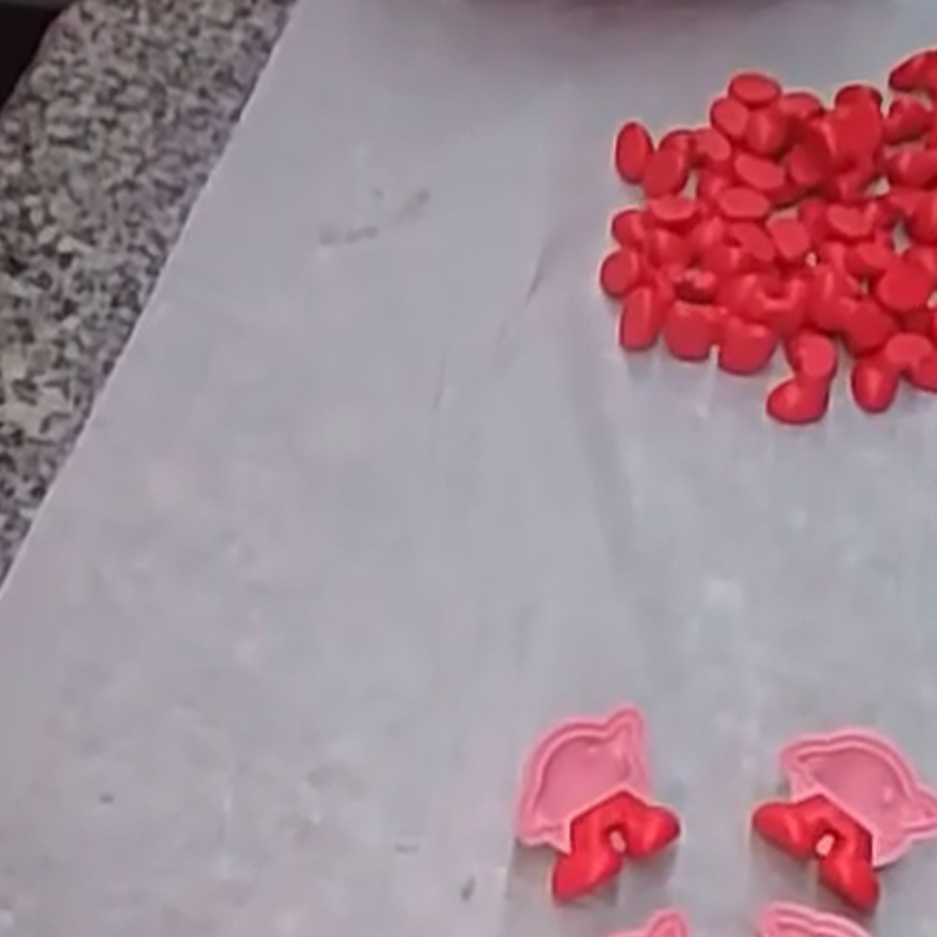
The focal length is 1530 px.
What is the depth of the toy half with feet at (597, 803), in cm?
34.5
